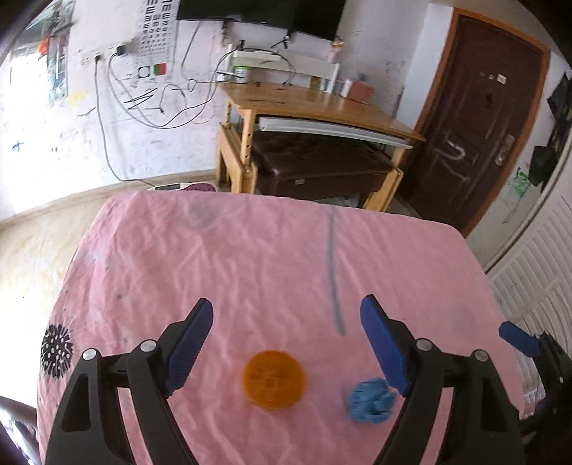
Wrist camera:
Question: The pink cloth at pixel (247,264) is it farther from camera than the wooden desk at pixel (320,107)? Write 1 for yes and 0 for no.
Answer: 0

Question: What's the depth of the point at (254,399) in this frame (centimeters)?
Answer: 10.4 cm

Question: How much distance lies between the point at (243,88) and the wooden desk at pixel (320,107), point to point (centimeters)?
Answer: 38.5 cm

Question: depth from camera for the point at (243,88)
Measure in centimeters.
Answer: 91.2 cm

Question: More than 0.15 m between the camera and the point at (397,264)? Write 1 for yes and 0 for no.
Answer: 1

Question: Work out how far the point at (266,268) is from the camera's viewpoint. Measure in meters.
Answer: 0.204 m

